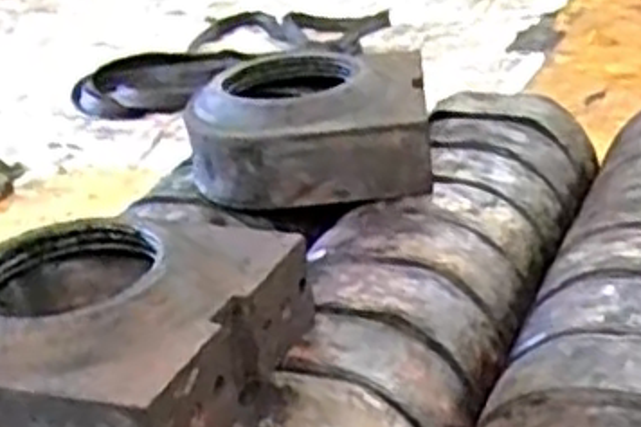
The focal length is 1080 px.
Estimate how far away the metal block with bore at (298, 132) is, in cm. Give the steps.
Edge pixels: (188, 137), (427, 112)
Real span ~ 31.1 cm
Span in pixels = sqrt((427 - 188)**2 + (137 - 112)**2) = 240 px
Depth = focal length * real span / span in pixels = 1080 * 31.1 / 240 = 139.9 cm
